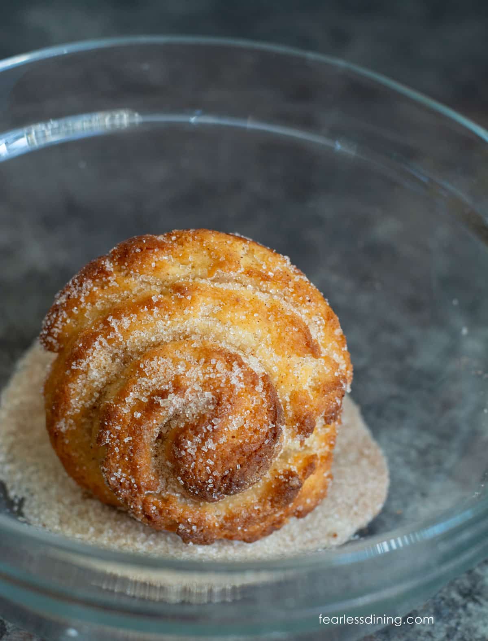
1. Hey, how wide's the baked pastry? Tell me briefly.
Around 7.2 cm across.
